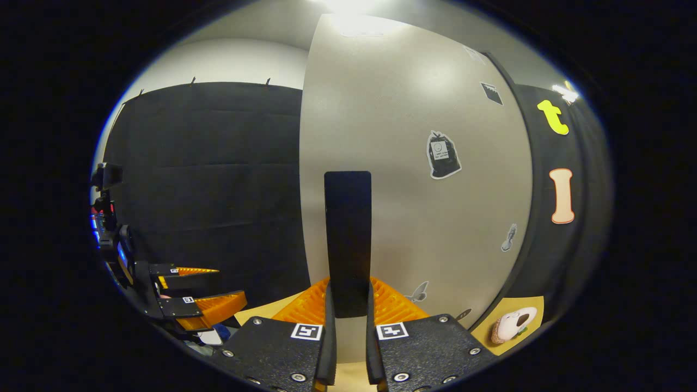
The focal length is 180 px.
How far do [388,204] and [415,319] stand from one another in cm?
10.8

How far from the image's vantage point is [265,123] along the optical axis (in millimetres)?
553

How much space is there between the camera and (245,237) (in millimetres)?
545

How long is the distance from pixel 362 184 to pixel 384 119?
0.278 ft

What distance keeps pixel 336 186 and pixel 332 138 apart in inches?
2.75

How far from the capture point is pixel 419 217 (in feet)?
0.476

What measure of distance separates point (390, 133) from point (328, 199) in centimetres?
9.2

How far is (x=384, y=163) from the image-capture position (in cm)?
14.8

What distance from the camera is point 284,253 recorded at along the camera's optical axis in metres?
0.652

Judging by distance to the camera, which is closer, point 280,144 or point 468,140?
point 468,140

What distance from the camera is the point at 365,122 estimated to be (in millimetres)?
148

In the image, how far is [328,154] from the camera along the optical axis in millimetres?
152

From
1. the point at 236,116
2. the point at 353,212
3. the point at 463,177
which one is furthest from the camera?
the point at 236,116

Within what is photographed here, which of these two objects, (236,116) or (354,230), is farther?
(236,116)

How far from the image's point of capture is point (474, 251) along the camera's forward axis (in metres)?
0.132

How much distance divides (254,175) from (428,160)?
1.944 feet

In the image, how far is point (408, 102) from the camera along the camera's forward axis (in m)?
0.139

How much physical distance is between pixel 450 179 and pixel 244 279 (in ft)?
2.419

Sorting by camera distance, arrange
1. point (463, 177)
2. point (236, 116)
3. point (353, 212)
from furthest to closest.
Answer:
point (236, 116) → point (463, 177) → point (353, 212)

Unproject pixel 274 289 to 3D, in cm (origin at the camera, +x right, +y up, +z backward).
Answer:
(-32.3, -43.7, -61.5)

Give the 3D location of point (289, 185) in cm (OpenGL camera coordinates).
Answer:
(-23.5, 6.4, -65.9)

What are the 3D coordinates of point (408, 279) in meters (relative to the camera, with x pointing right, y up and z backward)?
(0.058, -0.088, -0.149)

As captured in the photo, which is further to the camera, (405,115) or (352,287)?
(405,115)
